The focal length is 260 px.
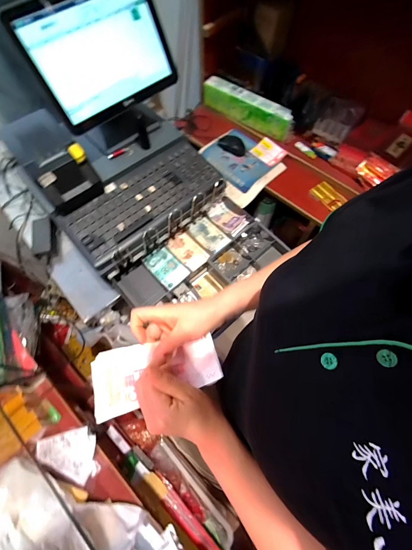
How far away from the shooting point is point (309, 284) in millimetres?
250

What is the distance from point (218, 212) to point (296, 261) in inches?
18.64

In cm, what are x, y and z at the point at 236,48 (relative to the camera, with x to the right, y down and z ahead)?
(10.0, -73.0, 84.1)

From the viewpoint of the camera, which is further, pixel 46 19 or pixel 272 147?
pixel 272 147

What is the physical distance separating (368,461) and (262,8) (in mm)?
994

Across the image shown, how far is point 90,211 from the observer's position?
61.2 centimetres

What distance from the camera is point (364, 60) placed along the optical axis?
3.186ft

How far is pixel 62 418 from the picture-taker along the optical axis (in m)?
0.544

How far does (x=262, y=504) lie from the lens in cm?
26.7

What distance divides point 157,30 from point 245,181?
41.1 cm

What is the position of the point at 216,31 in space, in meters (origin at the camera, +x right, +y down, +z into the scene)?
(0.032, -0.723, 0.773)

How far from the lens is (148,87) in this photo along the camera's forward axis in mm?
616

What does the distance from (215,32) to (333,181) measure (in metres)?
0.567

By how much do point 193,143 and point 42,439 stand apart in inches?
35.44

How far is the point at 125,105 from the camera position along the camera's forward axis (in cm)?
59.7

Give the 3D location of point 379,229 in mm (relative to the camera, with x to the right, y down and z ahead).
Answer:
(158, -42, 237)

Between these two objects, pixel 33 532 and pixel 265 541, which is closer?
pixel 265 541

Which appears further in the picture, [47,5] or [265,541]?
[47,5]

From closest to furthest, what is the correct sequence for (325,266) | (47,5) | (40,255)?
(325,266) → (47,5) → (40,255)

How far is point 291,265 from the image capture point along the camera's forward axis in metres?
0.288

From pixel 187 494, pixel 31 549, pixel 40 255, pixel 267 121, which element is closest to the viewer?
pixel 31 549

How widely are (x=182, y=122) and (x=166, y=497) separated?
1.168 metres

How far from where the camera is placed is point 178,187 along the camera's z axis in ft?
2.123
